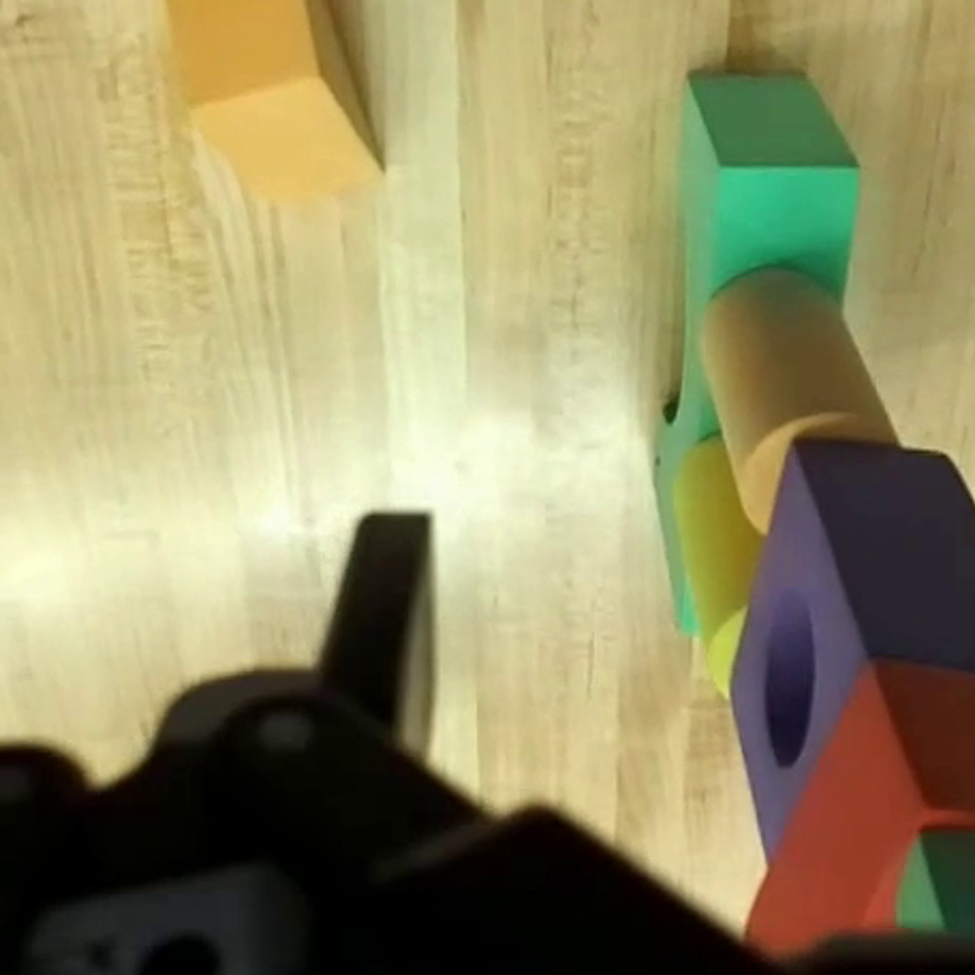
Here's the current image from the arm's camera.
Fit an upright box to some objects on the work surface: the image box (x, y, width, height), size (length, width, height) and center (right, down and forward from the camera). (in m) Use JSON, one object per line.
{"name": "orange block", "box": [699, 267, 197, 263], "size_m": [0.040, 0.020, 0.160], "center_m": [0.069, -0.053, 0.419]}

